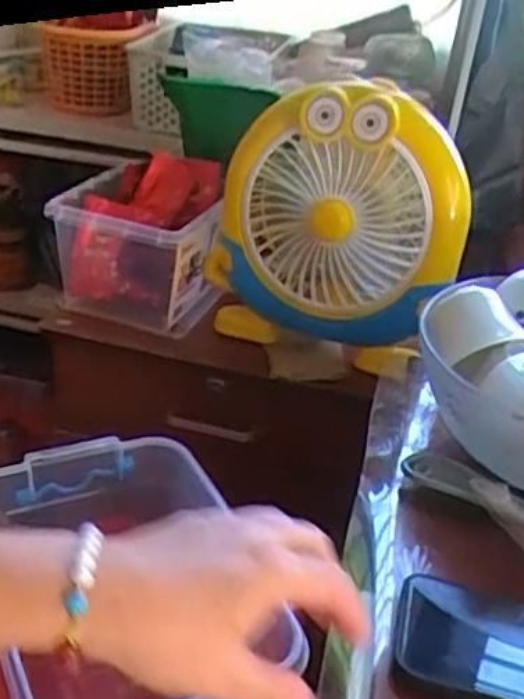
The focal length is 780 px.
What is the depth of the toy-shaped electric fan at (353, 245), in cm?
75.9
